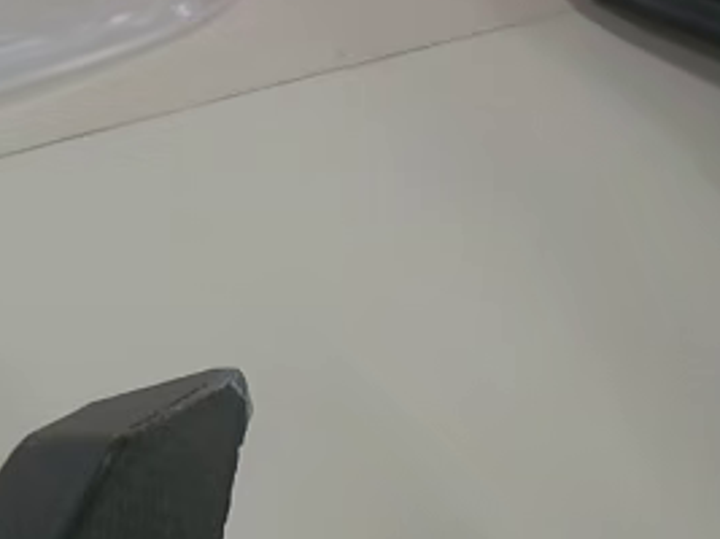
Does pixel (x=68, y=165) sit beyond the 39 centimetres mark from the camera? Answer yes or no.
No
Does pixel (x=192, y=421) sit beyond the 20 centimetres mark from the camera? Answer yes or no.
No
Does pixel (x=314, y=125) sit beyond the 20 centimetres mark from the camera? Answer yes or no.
Yes
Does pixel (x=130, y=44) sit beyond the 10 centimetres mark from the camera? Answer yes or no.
Yes
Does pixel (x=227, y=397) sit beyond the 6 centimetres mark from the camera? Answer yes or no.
Yes
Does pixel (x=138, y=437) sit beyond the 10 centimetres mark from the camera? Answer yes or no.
No
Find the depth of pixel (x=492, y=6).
34.9 centimetres
